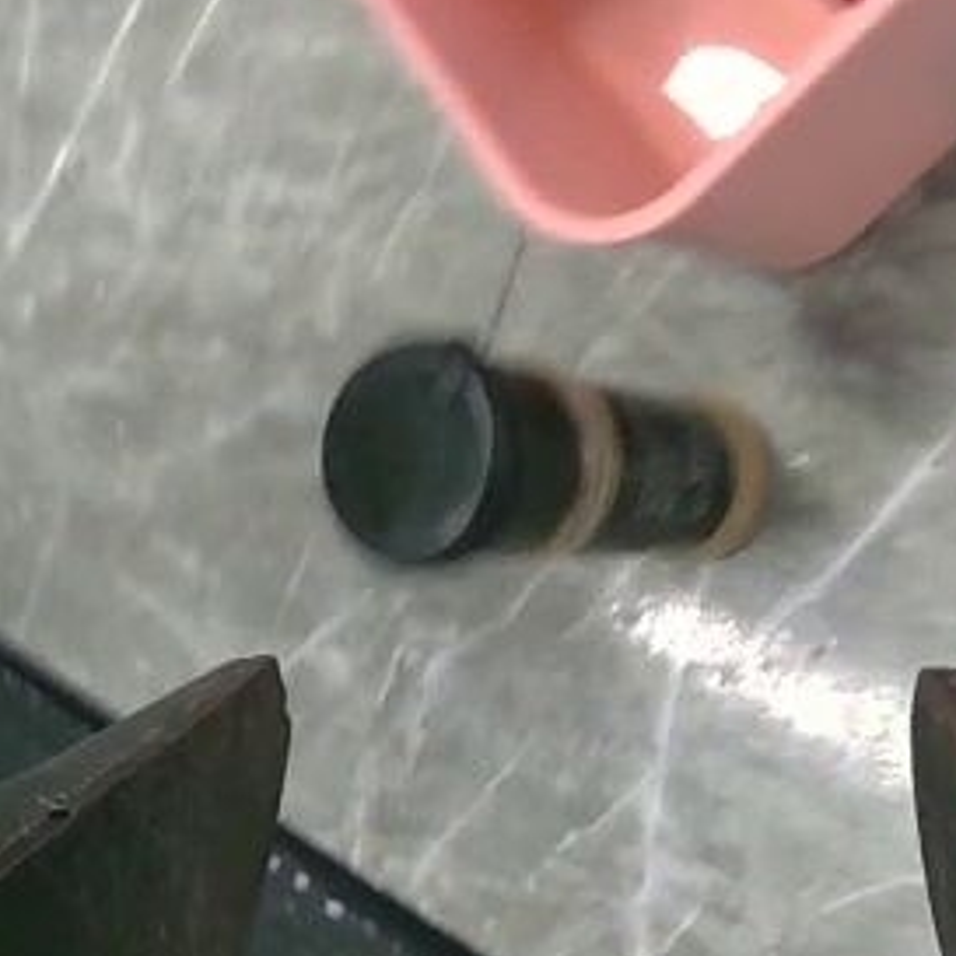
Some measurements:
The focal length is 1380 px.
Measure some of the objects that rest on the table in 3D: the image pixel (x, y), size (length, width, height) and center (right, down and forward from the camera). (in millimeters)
1. black cylindrical bottle: [435, 453], [38, 36, 107], [22, -1, 274] mm

